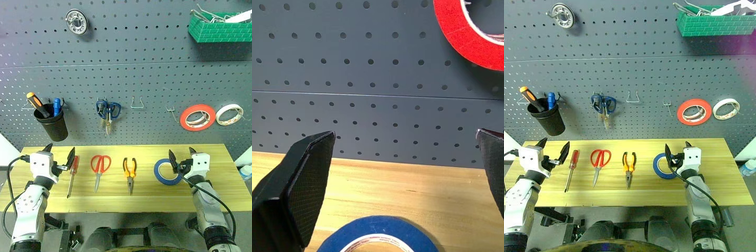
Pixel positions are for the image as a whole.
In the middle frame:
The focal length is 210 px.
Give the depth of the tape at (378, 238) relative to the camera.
19.7 cm
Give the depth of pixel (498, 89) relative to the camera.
20.6 cm
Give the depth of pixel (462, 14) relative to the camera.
15.2 cm
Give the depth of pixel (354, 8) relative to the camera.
19.0 cm
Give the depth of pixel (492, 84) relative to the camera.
20.4 cm
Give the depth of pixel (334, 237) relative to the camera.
20.1 cm
